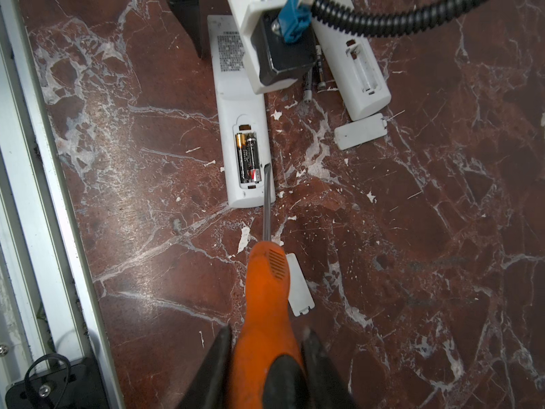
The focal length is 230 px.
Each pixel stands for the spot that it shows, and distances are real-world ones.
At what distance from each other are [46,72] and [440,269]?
1.563ft

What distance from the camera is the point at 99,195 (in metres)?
0.218

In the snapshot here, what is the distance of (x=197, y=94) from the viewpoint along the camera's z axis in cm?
24.0

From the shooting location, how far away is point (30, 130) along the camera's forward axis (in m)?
0.211

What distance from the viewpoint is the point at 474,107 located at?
0.315m

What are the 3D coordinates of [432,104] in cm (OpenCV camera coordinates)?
(20.1, -11.8, 30.1)

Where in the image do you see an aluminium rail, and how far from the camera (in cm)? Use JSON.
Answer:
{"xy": [34, 177], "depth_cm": 20.6}

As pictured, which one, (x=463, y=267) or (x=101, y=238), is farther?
(x=463, y=267)

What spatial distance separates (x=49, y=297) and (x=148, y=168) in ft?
0.472

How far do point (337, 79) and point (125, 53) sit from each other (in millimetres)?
223

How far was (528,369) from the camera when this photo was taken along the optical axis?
1.073 ft

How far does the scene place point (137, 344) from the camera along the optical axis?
0.222m

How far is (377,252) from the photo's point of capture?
281 millimetres

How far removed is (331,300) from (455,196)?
0.207 metres

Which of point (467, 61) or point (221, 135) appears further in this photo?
point (467, 61)

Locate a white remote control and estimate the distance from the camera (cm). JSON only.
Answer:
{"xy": [246, 106], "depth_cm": 23.1}

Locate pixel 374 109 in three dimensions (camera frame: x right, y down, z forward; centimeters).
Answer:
(11.5, -10.1, 26.6)

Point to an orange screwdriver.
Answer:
[267,283]

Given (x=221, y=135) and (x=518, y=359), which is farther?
(x=518, y=359)

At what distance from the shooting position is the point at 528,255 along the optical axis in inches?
13.00
